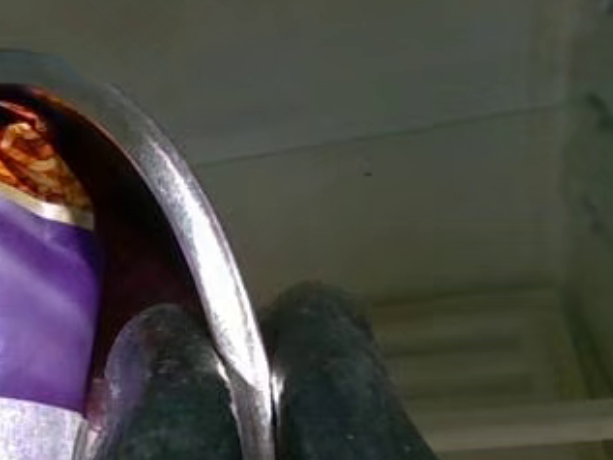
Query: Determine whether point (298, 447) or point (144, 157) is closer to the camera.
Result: Point (298, 447)
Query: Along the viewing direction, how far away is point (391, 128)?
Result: 44.5 centimetres
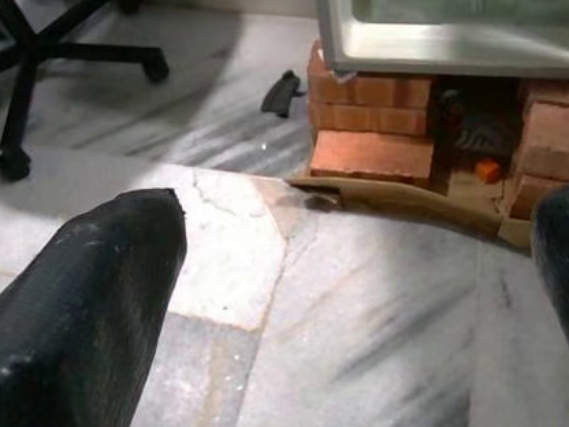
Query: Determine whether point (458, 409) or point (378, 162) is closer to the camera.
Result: Point (458, 409)
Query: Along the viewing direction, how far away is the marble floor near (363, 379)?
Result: 79.4 centimetres
